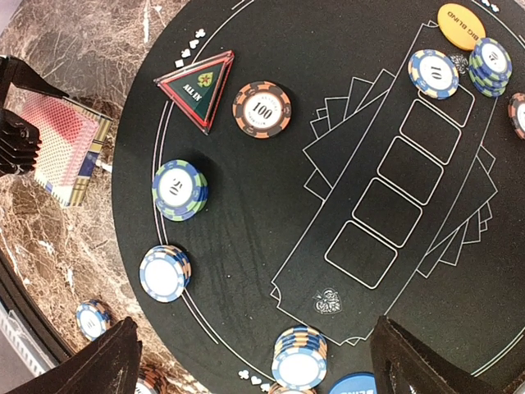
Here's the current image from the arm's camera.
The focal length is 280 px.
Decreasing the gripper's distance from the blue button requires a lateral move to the right.
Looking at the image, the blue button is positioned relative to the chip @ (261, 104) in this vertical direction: down.
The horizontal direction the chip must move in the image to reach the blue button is right.
